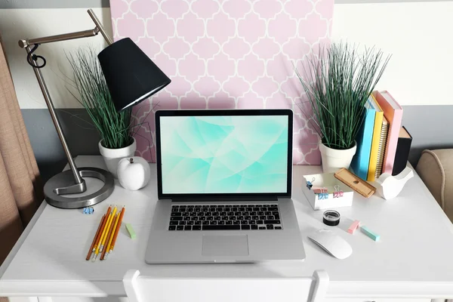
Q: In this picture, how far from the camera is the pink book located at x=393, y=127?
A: 1.784 m
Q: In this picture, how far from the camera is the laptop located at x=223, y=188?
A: 1.765 m
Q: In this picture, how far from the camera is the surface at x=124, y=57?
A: 1.549 m
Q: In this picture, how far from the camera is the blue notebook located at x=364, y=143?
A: 1.819 m
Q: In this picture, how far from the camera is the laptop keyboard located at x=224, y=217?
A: 1.704 m
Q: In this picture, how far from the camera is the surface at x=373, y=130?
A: 1.802 m
